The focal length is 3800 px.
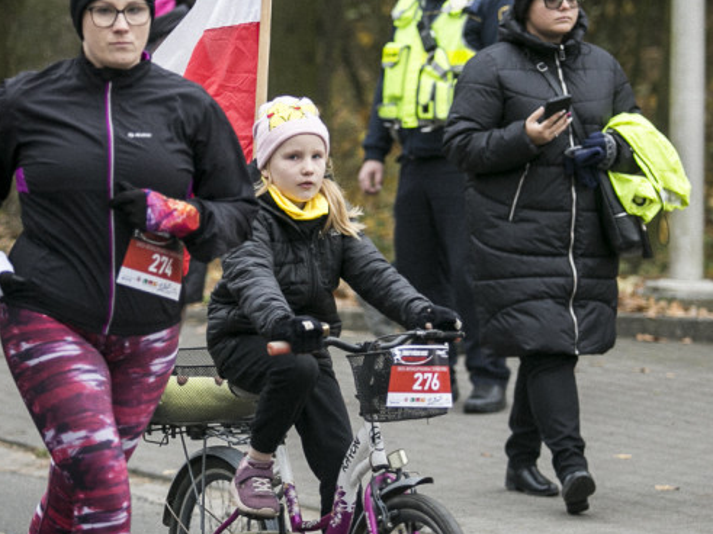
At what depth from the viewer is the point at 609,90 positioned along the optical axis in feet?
50.7

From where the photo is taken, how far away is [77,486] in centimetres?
977

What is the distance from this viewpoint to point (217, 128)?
10392 millimetres

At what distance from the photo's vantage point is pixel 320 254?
1149 centimetres

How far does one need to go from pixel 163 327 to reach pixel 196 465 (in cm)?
176

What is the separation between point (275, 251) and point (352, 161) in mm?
34414

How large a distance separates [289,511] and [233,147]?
1334 millimetres

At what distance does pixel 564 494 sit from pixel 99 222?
5289 mm

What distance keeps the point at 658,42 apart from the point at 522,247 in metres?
45.6

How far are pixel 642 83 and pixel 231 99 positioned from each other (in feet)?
119

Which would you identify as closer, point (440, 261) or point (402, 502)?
point (402, 502)

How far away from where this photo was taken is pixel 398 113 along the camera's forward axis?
18.8m

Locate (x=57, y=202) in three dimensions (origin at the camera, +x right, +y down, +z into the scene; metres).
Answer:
(-0.78, -0.17, 9.95)

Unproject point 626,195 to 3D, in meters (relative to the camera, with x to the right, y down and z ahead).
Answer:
(1.06, -0.28, 14.91)

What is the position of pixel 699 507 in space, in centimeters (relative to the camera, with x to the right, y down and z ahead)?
(138, 97, 1531)

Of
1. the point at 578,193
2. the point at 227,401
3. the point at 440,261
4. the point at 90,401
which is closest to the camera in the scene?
the point at 90,401

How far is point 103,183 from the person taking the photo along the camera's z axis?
9.93m

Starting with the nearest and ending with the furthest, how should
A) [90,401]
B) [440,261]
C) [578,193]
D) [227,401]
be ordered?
[90,401], [227,401], [578,193], [440,261]

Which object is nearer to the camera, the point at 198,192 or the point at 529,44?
the point at 198,192

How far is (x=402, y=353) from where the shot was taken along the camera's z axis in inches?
404

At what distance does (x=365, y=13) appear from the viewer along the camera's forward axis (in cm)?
4974

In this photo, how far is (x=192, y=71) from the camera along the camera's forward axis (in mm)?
15066

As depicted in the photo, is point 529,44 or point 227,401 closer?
point 227,401
